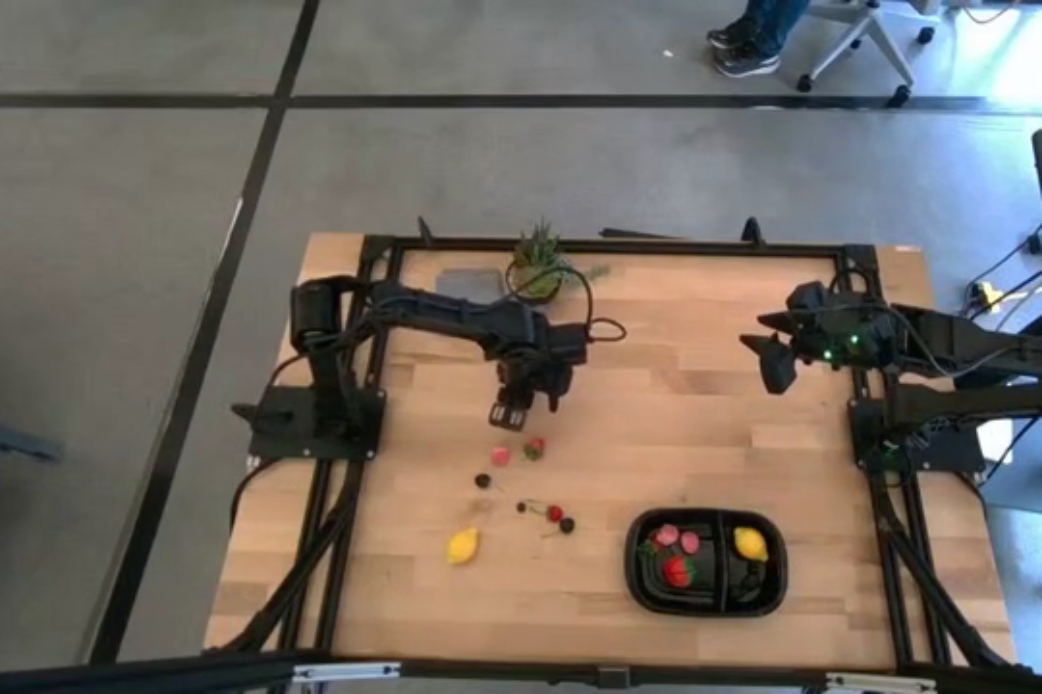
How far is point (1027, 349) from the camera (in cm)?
71.2
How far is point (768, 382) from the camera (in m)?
0.813
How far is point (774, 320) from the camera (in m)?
0.908
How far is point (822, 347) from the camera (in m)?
0.806
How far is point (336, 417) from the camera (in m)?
0.916
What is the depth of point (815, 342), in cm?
81.2
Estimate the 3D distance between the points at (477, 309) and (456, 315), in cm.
3.7
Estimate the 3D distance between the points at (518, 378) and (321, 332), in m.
0.318
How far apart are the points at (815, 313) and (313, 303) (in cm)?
61.0
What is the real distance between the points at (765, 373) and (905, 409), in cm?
26.3
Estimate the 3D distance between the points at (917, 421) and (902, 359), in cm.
22.2
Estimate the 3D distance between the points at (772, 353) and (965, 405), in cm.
31.0
